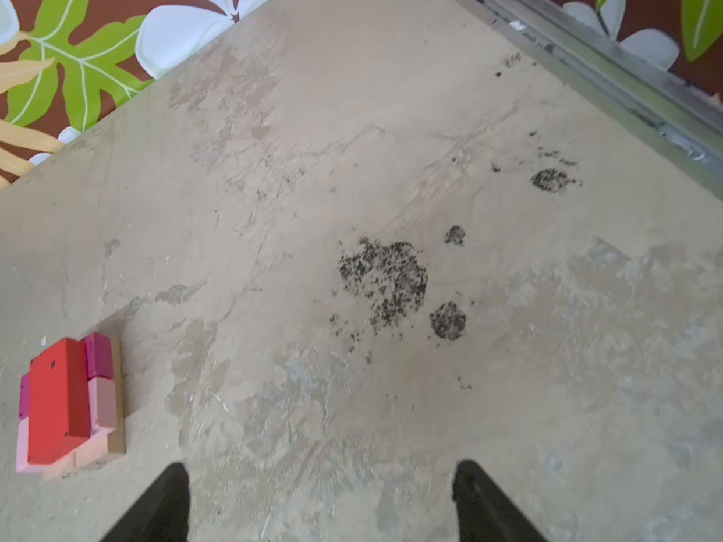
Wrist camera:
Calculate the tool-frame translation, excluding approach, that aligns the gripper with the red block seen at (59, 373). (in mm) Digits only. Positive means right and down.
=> (-150, 71)
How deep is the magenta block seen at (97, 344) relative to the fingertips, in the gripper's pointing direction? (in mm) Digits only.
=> 145
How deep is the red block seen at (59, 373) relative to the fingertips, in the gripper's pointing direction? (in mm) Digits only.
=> 118
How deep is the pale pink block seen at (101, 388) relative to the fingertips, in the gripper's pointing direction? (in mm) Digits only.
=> 120
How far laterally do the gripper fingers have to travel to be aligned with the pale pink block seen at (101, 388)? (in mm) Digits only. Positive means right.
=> -130
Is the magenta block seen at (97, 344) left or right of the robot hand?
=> left
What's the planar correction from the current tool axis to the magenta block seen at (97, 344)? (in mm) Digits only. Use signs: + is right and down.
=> (-142, 73)
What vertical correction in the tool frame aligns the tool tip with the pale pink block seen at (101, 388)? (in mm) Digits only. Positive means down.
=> 84
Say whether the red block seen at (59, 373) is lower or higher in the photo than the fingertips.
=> higher
